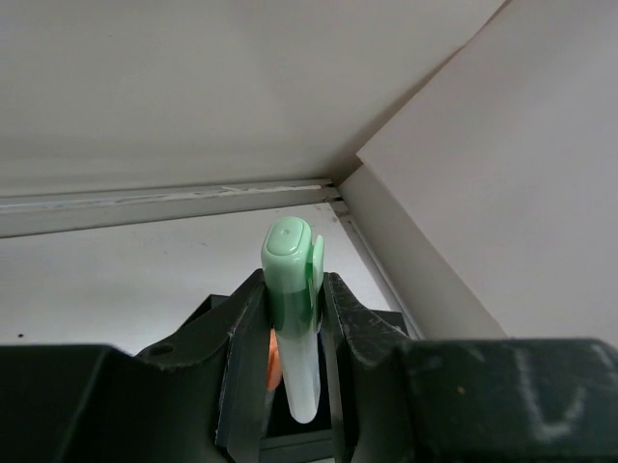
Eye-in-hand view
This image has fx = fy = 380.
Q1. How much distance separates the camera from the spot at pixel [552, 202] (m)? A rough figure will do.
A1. Its depth is about 0.45 m.

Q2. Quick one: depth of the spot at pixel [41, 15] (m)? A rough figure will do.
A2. The spot at pixel [41, 15] sits about 0.22 m away.

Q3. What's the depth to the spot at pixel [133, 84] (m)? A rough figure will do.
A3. It's 0.30 m away.

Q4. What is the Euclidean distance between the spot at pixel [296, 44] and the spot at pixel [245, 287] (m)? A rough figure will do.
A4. Roughly 0.29 m in a straight line.

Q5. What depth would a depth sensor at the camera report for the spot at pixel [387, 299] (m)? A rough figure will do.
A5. Close to 0.58 m.

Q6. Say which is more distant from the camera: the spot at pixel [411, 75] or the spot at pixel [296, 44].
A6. It would be the spot at pixel [411, 75].

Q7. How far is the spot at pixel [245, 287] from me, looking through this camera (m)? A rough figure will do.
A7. About 0.12 m.

